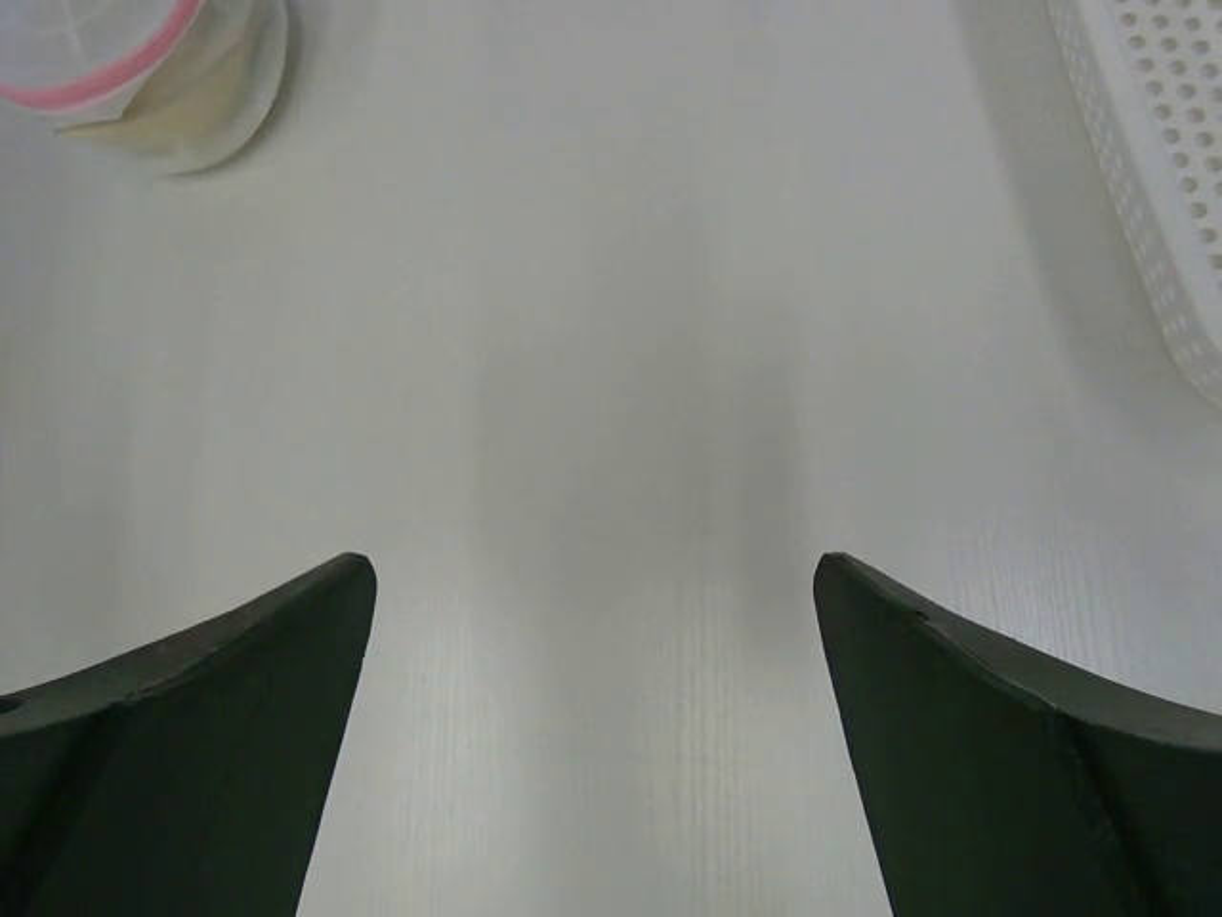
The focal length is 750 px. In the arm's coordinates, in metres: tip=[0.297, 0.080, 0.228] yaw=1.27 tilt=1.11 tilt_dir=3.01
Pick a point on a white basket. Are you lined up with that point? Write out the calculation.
White basket: pixel (1173, 199)
Spot straight below the gripper: (742, 600)
Gap right in the picture ≈ 0.157 m
Gap up in the picture ≈ 0.125 m
Picture right, in the arm's axes = (cos(yaw), sin(yaw)) = (cos(1.27), sin(1.27)) = (0.296, 0.955)
Picture up, in the arm's axes = (-sin(yaw), cos(yaw)) = (-0.955, 0.296)
Move = gap right × picture right + gap up × picture up = 0.157 × (0.296, 0.955) + 0.125 × (-0.955, 0.296) = (-0.073, 0.187) m
Target = tip + move = (0.297, 0.080) + (-0.073, 0.187) = (0.224, 0.267) m
Distance to move = √((-0.073)² + 0.187²) = 0.201 m
Lined up (within 0.02 m)? 0.201 ≥ 0.02, so no
